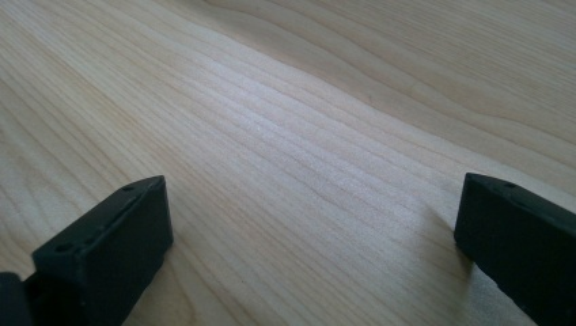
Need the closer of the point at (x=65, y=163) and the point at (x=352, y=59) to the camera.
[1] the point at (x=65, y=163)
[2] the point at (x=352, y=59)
1
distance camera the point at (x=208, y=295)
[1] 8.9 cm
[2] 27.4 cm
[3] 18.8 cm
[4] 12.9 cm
1
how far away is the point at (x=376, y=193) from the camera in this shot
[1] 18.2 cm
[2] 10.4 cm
2
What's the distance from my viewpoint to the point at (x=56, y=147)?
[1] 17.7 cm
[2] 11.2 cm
2
